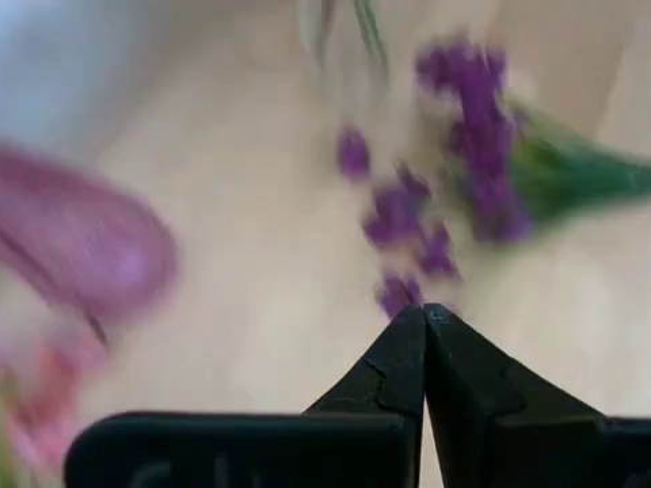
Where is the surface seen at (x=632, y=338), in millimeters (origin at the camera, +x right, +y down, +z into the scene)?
(169, 52, 224)

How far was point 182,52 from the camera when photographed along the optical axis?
334mm

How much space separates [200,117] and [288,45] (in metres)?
0.09

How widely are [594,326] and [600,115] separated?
0.482 ft

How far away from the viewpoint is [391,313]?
24.4 centimetres

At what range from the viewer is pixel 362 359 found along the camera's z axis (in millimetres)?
74

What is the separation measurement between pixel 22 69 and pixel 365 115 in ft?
0.83

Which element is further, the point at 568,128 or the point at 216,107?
the point at 216,107

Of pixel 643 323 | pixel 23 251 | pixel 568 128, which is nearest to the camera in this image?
pixel 23 251

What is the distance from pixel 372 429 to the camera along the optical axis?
0.04 metres

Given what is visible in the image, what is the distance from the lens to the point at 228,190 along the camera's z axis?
0.934 feet

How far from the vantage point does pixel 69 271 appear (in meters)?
0.21

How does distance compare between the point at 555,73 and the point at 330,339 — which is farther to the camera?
the point at 555,73

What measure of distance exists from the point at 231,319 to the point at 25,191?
113mm

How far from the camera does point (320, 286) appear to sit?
25.4cm

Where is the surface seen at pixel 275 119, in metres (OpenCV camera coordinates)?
(-0.033, -0.084, 0.303)

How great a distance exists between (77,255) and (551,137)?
269mm

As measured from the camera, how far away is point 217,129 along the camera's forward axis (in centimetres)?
30.4

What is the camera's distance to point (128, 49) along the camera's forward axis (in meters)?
0.34

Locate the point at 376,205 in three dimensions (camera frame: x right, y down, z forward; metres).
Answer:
(0.032, -0.024, 0.270)

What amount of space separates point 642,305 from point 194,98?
314 mm

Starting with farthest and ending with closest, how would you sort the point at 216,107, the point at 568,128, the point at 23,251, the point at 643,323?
1. the point at 216,107
2. the point at 568,128
3. the point at 643,323
4. the point at 23,251

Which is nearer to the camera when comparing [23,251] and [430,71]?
[23,251]
